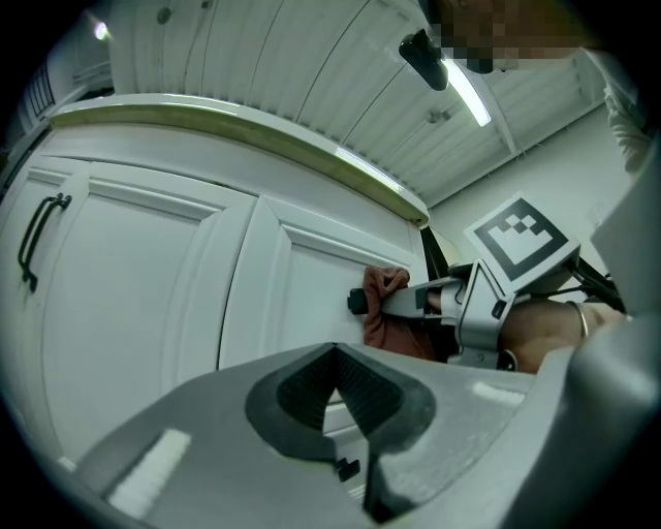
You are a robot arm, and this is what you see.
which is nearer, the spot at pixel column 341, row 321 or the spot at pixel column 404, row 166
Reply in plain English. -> Should be the spot at pixel column 341, row 321.
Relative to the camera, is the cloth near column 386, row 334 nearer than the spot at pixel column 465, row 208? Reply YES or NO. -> YES
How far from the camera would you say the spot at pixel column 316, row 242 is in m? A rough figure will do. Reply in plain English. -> Approximately 0.19 metres.
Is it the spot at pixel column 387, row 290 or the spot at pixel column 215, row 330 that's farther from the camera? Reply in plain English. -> Farther: the spot at pixel column 387, row 290
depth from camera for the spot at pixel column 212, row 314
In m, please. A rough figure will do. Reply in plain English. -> About 0.12 metres from the camera.
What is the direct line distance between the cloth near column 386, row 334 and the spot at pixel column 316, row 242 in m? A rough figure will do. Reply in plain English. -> roughly 0.14 metres
